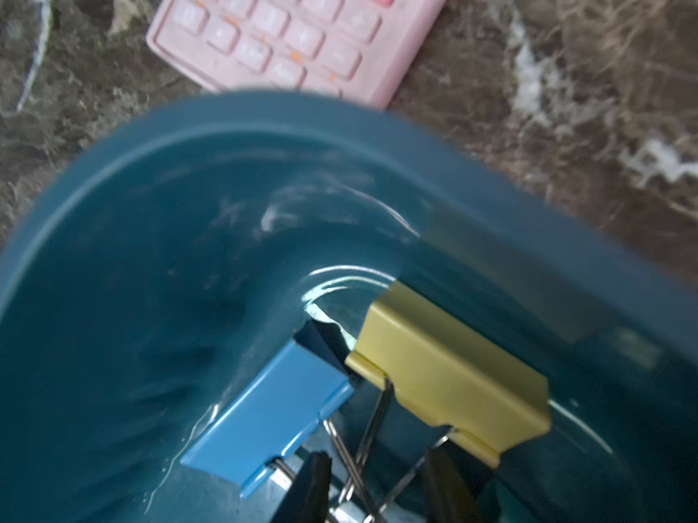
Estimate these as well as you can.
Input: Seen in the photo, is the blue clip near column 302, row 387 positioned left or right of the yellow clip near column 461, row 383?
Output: Left
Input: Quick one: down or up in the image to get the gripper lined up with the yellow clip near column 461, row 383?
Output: Up
